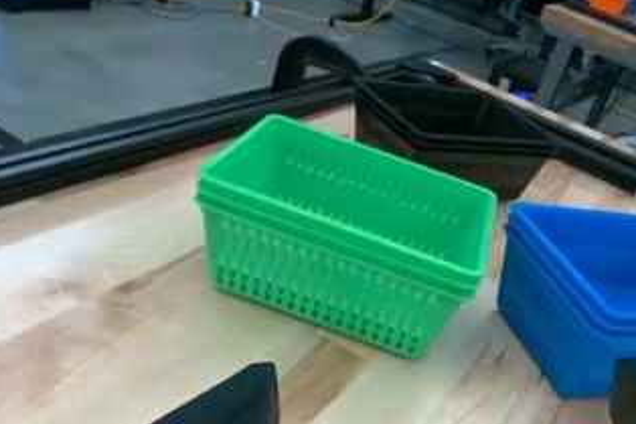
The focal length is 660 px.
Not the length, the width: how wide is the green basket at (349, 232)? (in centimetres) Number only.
14.8
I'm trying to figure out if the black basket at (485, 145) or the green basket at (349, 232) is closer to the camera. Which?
green basket
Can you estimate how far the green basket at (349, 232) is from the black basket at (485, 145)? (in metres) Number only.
0.241
